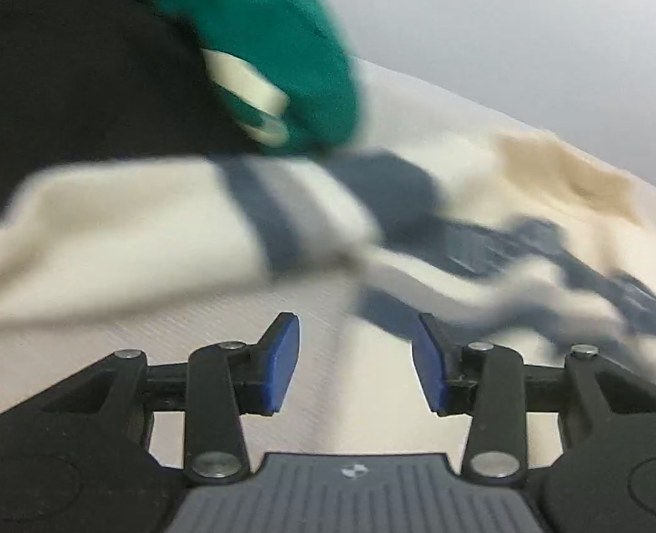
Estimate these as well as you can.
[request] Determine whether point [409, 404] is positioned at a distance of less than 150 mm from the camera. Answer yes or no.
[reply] no
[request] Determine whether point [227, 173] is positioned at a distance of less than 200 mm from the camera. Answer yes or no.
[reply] no
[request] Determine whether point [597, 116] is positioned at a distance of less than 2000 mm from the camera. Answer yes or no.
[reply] yes
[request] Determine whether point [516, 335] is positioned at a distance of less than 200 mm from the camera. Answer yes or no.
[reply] no
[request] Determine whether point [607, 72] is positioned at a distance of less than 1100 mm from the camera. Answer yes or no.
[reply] no
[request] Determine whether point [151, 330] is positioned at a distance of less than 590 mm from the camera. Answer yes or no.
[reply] yes
